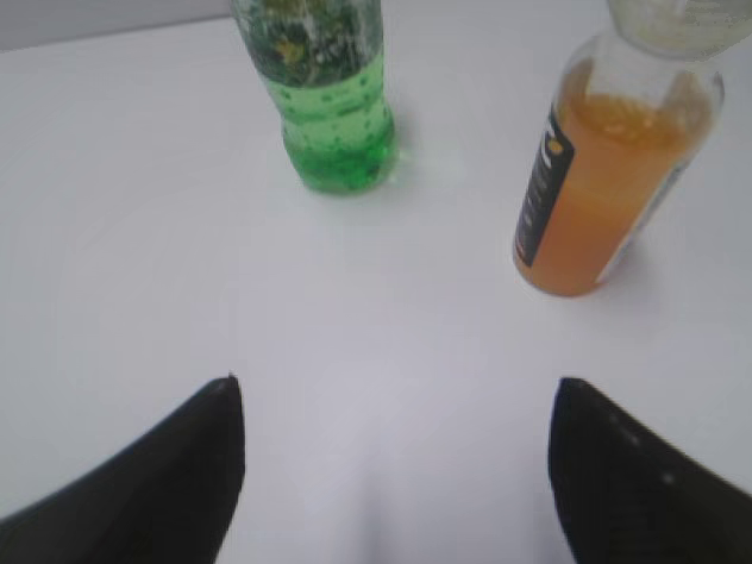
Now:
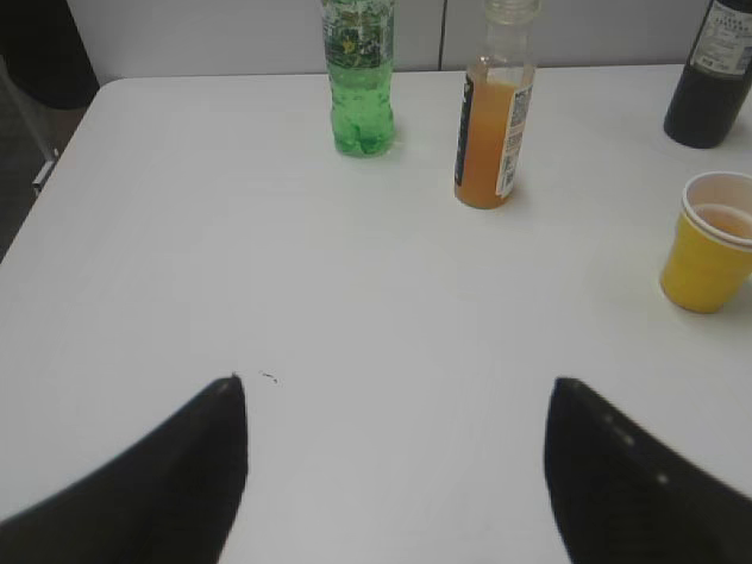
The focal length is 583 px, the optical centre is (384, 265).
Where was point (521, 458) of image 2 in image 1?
out of view
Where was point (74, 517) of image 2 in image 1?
on the gripper
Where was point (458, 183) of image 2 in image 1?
[525, 262]
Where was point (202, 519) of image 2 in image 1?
on the gripper
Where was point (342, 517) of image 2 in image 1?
out of view
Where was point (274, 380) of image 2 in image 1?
out of view
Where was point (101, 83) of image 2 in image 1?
out of view
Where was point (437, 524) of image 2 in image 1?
out of view
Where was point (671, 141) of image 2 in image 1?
out of view
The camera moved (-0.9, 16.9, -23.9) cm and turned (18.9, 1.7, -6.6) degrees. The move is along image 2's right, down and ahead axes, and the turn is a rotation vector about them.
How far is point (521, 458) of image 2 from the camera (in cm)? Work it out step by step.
In image 1: out of view, so can't triangulate
Depth by eye ≈ 35.0 cm
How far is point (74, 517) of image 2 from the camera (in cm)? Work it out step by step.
In image 1: it moves with the camera, so can't triangulate
Depth by eye ≈ 7.1 cm
